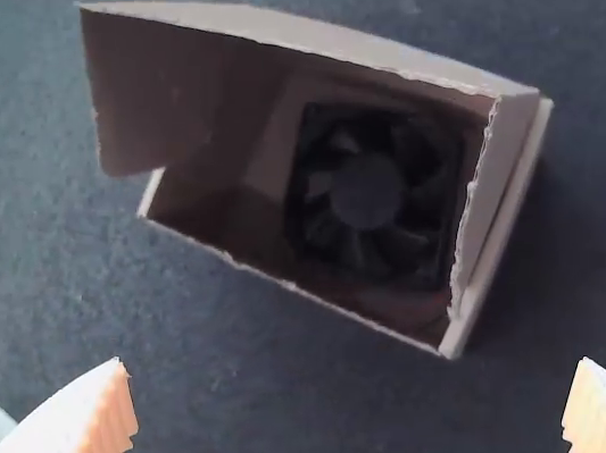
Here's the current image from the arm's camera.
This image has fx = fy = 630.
To grasp the fan at x=371, y=195, the gripper must open about 9 centimeters.
